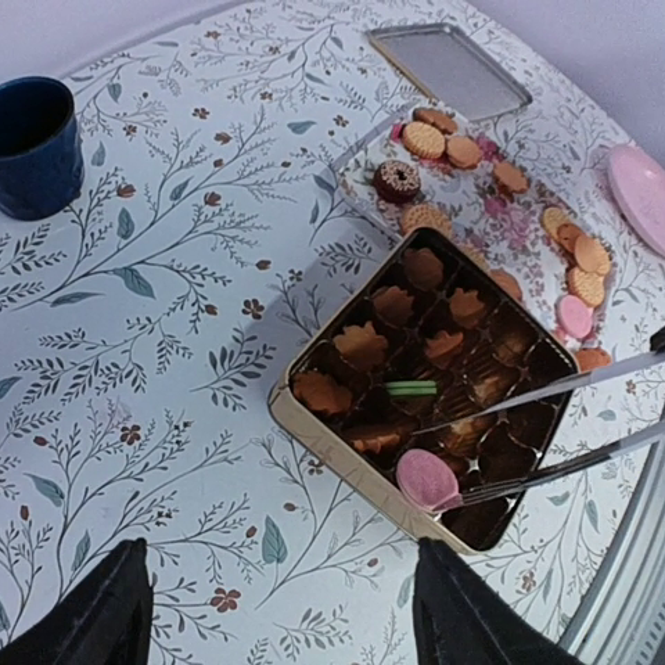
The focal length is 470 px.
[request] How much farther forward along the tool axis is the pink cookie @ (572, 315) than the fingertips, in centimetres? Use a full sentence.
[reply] Counting only the direction the gripper points, the pink cookie @ (572, 315) is ahead of the jaw tips by 31 centimetres.
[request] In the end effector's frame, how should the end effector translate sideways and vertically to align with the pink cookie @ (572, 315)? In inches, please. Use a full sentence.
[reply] The in-plane displacement from the gripper axis to the pink cookie @ (572, 315) amounts to 11 inches to the right and 3 inches down.
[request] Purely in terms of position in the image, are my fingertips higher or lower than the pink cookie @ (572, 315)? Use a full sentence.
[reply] The fingertips are lower in the image.
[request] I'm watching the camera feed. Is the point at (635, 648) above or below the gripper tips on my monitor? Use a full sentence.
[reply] The point at (635, 648) appears below the gripper tips in the frame.
